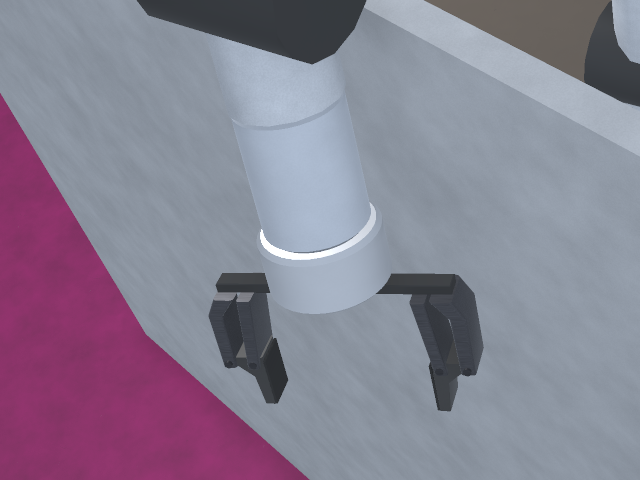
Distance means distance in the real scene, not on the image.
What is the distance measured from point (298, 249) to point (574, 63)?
0.550 metres

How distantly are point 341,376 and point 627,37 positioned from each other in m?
0.408

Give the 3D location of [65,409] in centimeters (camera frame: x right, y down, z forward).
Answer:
(-35.8, 23.8, 176.6)

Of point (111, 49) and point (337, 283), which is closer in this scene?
point (337, 283)

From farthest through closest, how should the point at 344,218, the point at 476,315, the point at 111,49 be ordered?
the point at 111,49, the point at 476,315, the point at 344,218

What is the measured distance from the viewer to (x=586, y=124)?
0.538 m

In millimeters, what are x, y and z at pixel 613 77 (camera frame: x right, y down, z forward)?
(218, -121, 933)

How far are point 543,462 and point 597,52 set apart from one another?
0.304 metres

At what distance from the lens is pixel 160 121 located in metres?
1.020

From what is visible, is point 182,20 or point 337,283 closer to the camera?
point 182,20

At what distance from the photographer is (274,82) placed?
0.566 metres

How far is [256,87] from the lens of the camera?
22.36 inches

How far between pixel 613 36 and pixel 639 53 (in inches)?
1.10

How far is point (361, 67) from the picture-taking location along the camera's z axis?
66.5 centimetres

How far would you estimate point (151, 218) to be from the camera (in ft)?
4.211

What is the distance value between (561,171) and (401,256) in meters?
0.243

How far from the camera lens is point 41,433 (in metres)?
1.750

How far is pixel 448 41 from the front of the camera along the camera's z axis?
58.9 cm

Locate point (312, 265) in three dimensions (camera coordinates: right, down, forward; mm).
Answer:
(-4, 13, 617)

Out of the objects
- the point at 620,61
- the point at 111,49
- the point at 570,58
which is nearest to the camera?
the point at 620,61

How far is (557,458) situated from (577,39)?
0.423m

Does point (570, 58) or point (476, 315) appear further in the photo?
point (570, 58)

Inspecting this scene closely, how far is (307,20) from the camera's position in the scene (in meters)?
0.542
